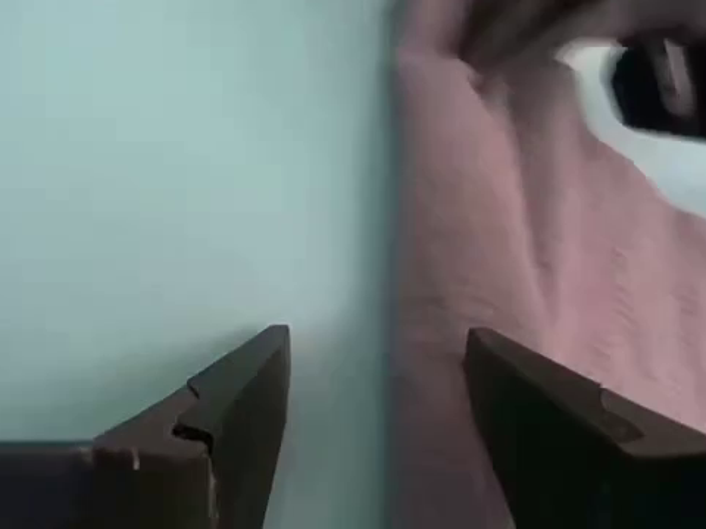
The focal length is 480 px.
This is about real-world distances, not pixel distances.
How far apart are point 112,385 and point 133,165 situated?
0.046 m

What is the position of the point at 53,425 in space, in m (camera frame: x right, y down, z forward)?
(-0.052, 0.028, 0.080)

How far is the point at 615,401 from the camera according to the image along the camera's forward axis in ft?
0.233

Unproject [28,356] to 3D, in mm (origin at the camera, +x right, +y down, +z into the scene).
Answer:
(-57, 16, 80)

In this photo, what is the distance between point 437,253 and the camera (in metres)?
0.141

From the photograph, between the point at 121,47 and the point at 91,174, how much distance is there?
3.2cm

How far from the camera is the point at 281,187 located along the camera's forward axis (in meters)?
0.124

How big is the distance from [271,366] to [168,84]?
71mm

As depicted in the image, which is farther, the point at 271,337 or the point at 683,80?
the point at 683,80

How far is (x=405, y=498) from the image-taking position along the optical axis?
0.405 ft

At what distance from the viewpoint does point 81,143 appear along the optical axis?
0.308 ft

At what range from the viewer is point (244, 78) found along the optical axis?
124mm

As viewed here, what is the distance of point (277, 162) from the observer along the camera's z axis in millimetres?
125

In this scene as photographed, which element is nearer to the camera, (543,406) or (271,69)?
(543,406)

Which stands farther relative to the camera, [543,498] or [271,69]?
[271,69]

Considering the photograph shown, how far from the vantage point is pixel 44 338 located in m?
0.082

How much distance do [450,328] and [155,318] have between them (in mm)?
78
